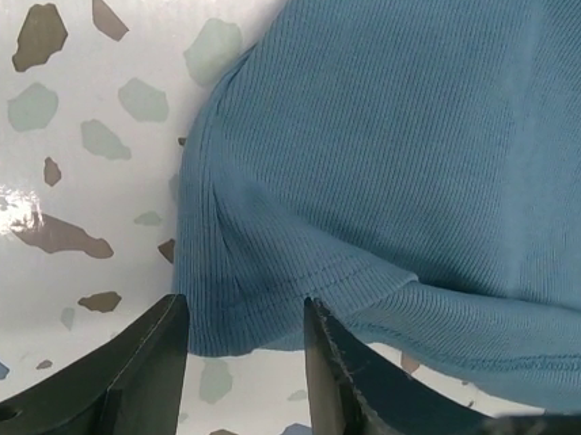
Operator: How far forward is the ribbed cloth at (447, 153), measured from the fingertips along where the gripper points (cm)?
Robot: 5.5 cm
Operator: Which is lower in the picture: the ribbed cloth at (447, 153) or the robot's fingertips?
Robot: the robot's fingertips
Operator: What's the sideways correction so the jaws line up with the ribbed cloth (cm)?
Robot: right by 6.8 cm
